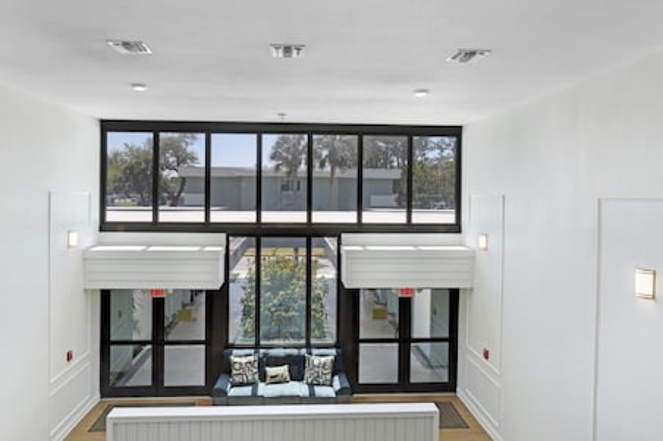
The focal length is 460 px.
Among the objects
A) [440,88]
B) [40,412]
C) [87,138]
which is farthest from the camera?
[87,138]

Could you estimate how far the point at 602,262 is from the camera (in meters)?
3.51

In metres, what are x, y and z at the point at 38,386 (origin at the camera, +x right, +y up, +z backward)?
(-2.92, -1.64, -4.63)

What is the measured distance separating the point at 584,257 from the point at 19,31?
414 cm

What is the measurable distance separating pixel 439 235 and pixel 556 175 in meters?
2.59

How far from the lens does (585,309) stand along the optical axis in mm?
3712

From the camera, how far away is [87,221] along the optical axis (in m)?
5.78

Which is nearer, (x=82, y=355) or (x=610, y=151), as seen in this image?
(x=610, y=151)

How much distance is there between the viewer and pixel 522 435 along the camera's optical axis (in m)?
4.80

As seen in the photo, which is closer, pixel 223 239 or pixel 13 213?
pixel 13 213

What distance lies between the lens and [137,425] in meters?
2.98

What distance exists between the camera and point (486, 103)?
4.68 meters

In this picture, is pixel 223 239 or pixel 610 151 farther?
pixel 223 239

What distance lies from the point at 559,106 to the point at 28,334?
17.4ft

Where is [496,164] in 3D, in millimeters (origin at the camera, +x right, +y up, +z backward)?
(1901, 655, -5395)

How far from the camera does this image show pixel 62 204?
5036 mm

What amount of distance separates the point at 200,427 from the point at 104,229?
405cm

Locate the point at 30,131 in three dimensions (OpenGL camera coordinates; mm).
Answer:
(-2873, 855, -4278)

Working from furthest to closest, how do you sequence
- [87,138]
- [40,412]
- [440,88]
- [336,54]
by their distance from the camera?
[87,138] > [40,412] > [440,88] > [336,54]

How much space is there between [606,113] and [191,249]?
15.2 feet

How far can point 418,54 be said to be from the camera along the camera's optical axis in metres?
2.90

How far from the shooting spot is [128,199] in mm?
6273

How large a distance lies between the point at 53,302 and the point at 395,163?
4520 millimetres
